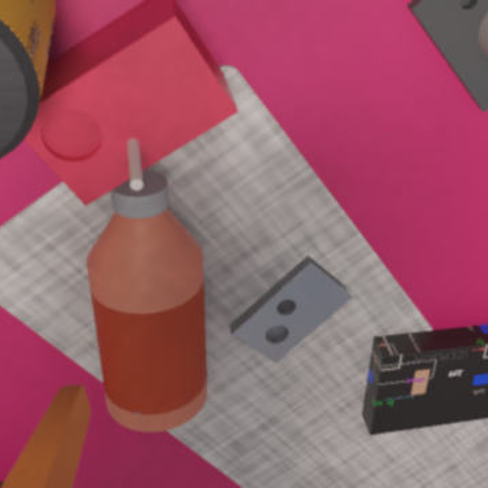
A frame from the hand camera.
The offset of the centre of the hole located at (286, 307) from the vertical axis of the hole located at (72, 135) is 0.192 m.
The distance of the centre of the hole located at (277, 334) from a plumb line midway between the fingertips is 0.237 m.
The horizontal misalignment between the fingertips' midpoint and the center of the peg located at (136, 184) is 0.066 m.
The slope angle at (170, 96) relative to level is 0 degrees.
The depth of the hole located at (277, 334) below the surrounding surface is 0.007 m.
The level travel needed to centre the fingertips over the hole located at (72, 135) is 0.077 m.
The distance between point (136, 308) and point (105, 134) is 0.098 m.
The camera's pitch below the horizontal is 55 degrees.
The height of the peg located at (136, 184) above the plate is 0.042 m.
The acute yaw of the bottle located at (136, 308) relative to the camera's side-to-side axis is 90 degrees.
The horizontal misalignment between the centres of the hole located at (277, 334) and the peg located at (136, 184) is 0.190 m.
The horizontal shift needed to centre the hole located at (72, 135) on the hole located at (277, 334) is 0.208 m.
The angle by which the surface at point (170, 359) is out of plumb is 75 degrees.
